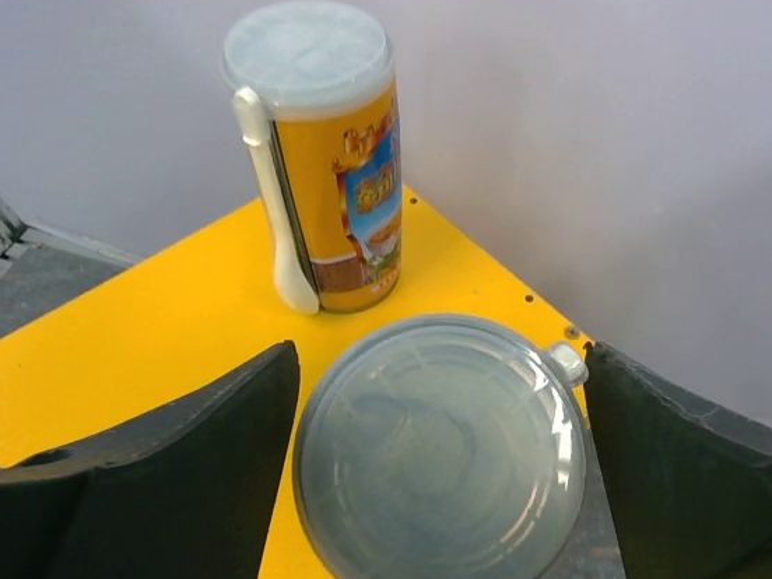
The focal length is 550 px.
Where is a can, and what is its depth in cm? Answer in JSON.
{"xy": [308, 65], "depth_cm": 19.8}
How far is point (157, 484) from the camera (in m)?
0.076
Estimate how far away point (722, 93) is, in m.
0.338
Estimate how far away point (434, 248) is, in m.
0.335
